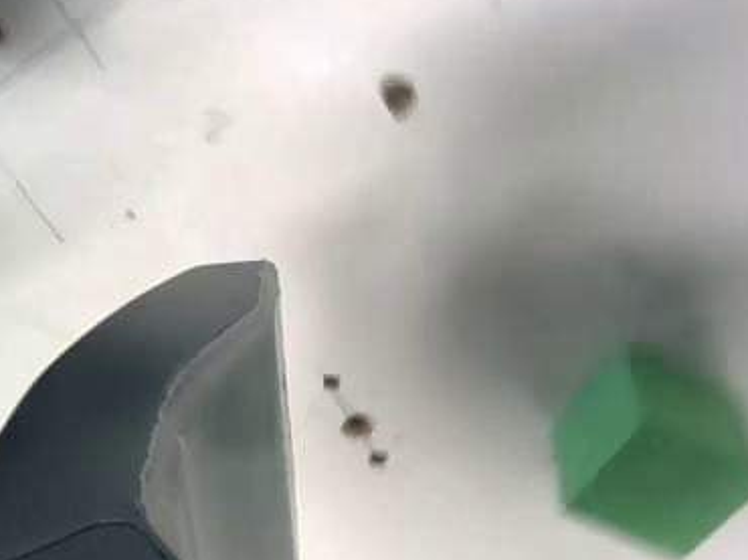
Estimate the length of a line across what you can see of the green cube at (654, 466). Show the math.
Real size: about 5.5 cm
Edges: (621, 534), (700, 375)
Apparent size = sqrt((700 - 621)^2 + (534 - 375)^2) = 178 px
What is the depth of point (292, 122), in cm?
22.6
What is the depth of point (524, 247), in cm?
23.2
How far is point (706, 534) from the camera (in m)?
0.23
